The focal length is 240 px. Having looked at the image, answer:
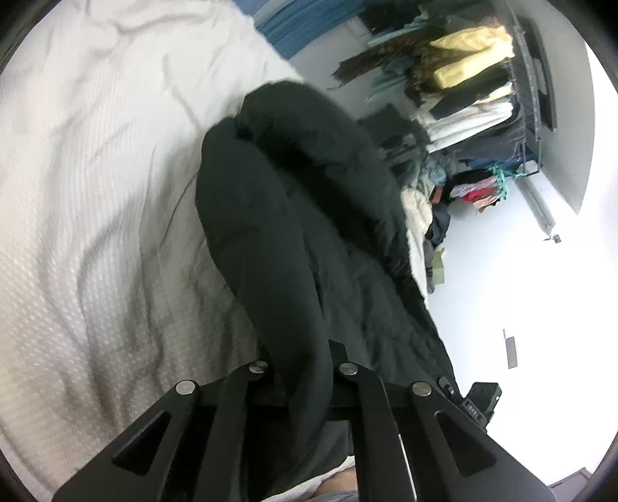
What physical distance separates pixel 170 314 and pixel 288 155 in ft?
0.793

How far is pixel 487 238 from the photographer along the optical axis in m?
1.706

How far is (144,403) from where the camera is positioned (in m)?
0.125

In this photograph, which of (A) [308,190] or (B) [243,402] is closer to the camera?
(B) [243,402]

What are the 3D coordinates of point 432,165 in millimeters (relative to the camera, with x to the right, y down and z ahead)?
(1208, -877, 1859)

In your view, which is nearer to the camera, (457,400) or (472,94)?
(457,400)

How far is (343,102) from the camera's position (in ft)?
6.263

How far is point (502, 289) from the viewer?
145.0 cm

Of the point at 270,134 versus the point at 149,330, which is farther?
the point at 270,134

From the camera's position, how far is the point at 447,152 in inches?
54.50

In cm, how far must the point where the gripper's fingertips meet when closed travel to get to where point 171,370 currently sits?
12.2

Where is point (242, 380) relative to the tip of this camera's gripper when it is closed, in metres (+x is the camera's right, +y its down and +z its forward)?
(-0.022, 0.010, -0.054)

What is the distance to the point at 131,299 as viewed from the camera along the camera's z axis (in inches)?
5.72

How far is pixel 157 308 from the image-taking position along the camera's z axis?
0.162 meters

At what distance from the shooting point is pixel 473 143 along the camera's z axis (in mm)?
1204

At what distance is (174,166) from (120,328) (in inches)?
6.41

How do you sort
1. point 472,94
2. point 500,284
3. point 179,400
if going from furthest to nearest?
point 500,284
point 472,94
point 179,400

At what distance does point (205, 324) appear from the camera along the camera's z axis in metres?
0.195

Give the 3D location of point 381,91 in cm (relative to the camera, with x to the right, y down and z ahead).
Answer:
(56.3, -120.0, 132.9)

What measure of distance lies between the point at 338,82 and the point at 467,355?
6.982 ft

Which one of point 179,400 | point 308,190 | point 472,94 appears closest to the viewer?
point 179,400

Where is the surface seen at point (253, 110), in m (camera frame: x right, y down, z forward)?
(-0.061, -0.184, 0.249)

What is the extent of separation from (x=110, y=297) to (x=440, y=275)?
2.029 m

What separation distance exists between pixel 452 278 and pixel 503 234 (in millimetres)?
679

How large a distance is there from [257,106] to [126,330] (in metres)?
0.278

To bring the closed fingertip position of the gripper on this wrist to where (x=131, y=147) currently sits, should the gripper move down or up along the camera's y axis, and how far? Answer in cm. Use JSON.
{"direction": "up", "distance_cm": 14.0}

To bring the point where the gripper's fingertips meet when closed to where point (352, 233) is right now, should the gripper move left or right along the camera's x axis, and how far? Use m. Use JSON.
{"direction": "right", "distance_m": 0.084}
